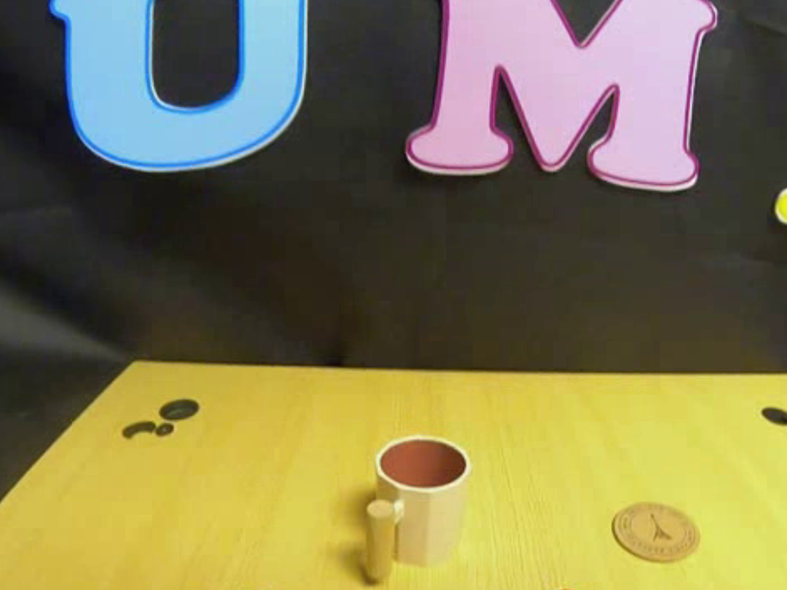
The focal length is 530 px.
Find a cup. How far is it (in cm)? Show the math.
Location: (423, 465)
Edges: (377, 499), (463, 506)
Apparent size = sqrt((463 - 377)^2 + (506 - 499)^2) = 86 px
True size ≈ 6.6 cm
Distance = focal length * true size / apparent size = 530 * 6.6 / 86 = 40.7 cm
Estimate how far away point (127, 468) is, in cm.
50.8
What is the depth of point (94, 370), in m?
0.687
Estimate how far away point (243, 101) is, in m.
0.479
